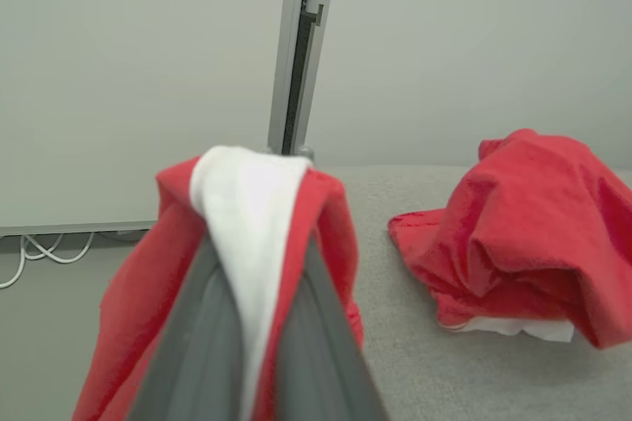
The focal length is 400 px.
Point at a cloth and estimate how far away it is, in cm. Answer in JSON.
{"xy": [545, 245], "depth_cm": 19.0}
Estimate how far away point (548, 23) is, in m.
0.70
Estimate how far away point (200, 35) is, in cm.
62.4
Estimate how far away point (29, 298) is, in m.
0.69
